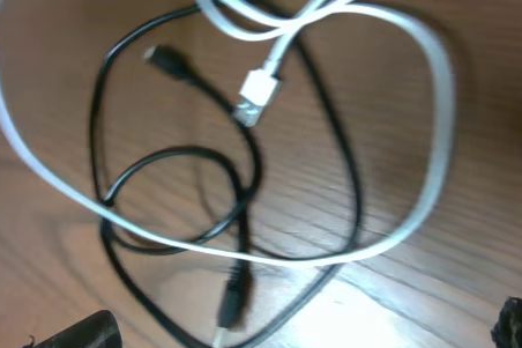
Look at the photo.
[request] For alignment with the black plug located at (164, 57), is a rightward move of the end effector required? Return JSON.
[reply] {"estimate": false}
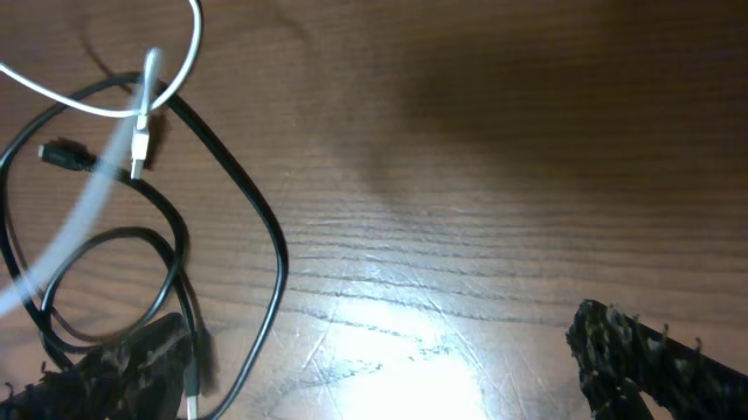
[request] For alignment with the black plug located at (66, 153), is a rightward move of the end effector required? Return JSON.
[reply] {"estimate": false}
